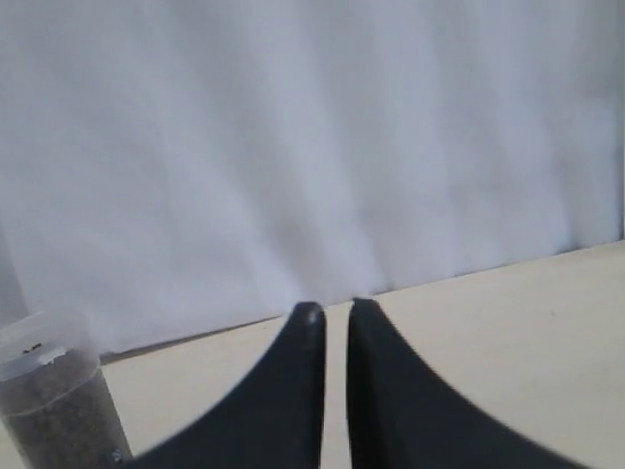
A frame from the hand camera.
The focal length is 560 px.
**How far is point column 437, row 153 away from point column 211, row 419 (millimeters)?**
Roughly 645 mm.

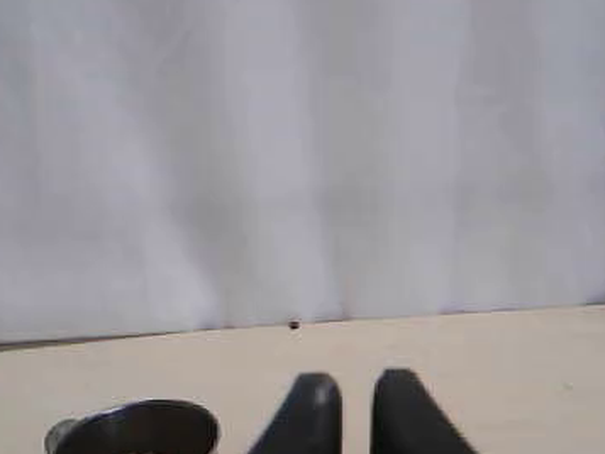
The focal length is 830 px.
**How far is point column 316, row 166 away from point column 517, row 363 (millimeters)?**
Roughly 224 mm.

